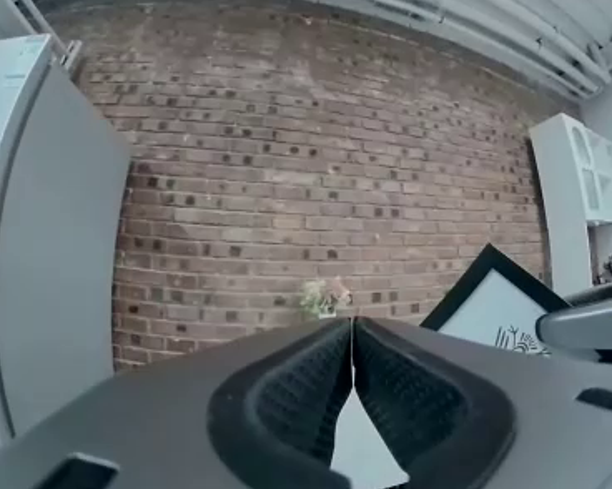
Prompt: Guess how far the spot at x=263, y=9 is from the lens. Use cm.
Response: 106.7 cm

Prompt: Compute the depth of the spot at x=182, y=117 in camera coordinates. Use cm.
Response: 98.3 cm

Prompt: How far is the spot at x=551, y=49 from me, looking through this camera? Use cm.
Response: 102.7 cm

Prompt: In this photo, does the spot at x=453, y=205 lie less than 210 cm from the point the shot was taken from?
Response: Yes

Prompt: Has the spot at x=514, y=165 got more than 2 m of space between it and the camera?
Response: No

